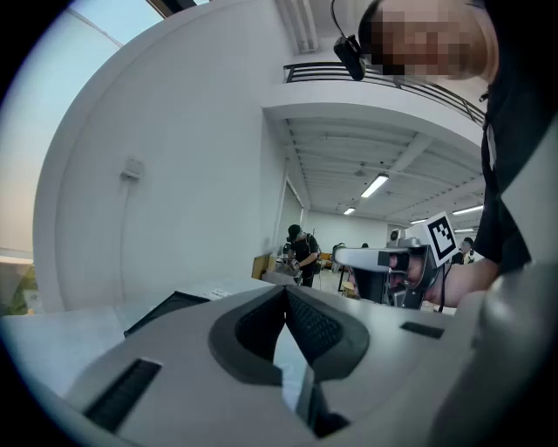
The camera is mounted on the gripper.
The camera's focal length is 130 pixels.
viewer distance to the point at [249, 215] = 56.3 inches
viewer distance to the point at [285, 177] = 92.7 inches
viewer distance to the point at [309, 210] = 194.8 inches
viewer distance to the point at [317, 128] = 68.4 inches
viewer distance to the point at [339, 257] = 6.9 inches
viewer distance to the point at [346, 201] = 165.8 inches
